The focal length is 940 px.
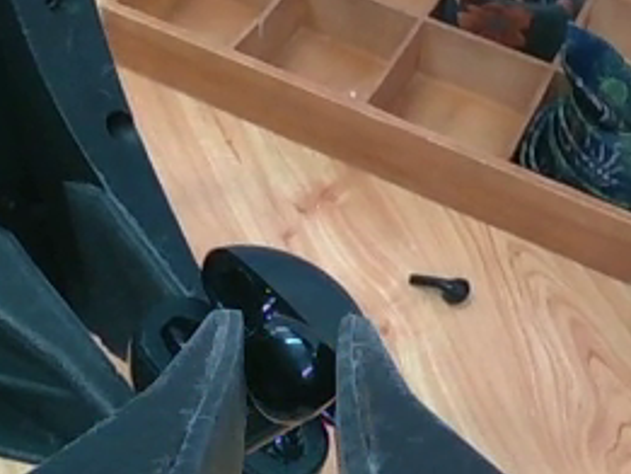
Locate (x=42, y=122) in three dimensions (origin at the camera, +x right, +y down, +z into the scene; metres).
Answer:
(-0.064, -0.027, 0.221)

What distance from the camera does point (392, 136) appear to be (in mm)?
521

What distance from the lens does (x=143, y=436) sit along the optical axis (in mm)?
95

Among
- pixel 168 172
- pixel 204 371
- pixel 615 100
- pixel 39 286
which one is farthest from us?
pixel 168 172

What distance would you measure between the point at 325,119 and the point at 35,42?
338mm

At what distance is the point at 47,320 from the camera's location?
199 millimetres

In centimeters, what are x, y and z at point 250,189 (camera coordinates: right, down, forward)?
(-3.8, -2.7, 54.6)

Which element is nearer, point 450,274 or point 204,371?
point 204,371

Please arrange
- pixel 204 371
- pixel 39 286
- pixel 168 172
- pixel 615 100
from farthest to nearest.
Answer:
pixel 168 172 > pixel 615 100 > pixel 39 286 > pixel 204 371

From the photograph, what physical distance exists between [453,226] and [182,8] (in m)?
0.236

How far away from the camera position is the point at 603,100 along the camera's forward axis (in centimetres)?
50.6

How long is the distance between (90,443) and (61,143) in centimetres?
13.7

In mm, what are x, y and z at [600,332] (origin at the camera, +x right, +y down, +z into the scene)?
(152, 51, 500)

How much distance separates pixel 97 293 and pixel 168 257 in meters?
0.032

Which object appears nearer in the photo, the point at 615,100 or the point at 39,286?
the point at 39,286

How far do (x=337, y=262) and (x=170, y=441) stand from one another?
42.5 centimetres

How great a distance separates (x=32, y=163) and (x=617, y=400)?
1.135ft

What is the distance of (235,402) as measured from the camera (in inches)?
4.57

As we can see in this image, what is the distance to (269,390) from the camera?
17.0cm

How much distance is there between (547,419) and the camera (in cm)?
46.9

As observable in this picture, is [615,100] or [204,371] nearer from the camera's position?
[204,371]

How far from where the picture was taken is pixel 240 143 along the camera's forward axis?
0.565 metres

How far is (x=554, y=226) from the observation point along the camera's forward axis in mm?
512
